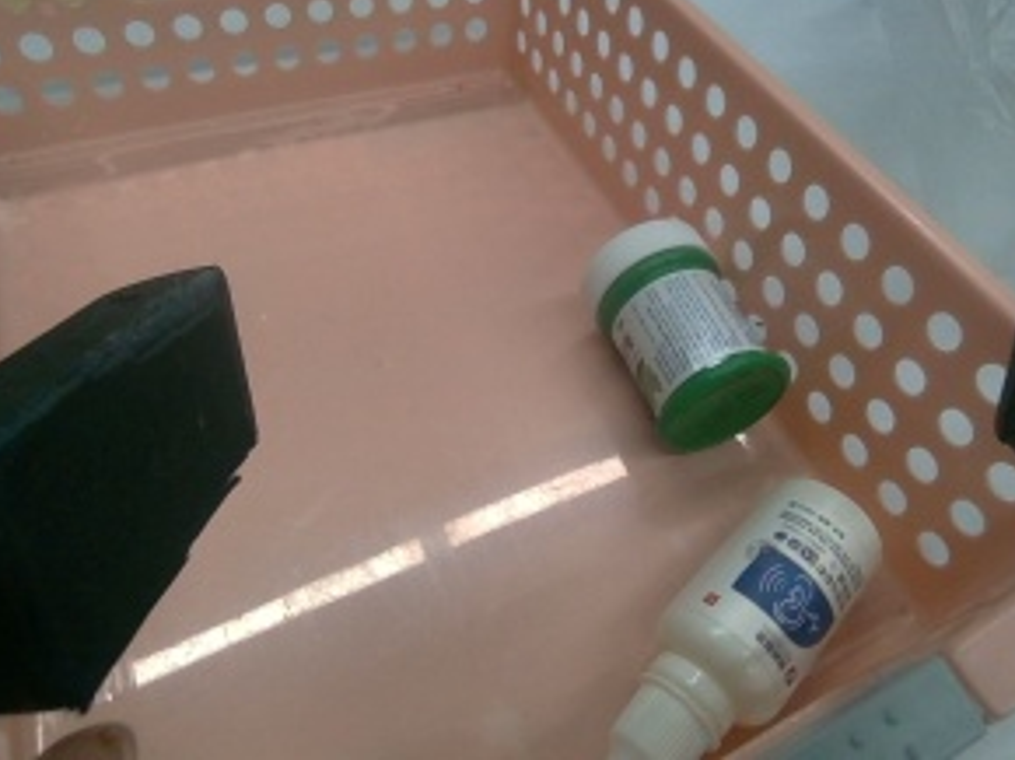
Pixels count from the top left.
**quick check: the green-capped jar or the white dropper bottle closer to cam?**
It's the white dropper bottle.

**Teleop here, how wide is the green-capped jar so I can set the jaws, in mm?**
35 mm, roughly.

**What's the overall length of the green-capped jar, in mm?**
I make the green-capped jar about 64 mm.

